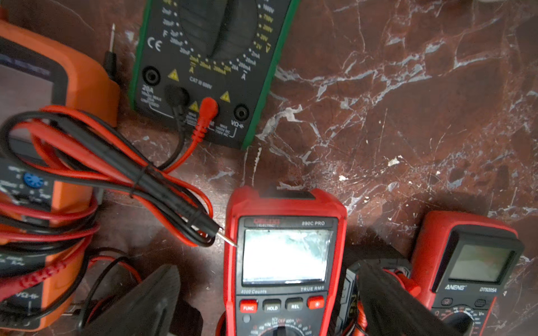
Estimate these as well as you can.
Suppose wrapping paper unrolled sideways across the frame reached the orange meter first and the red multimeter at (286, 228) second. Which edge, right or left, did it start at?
left

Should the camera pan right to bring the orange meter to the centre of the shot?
no

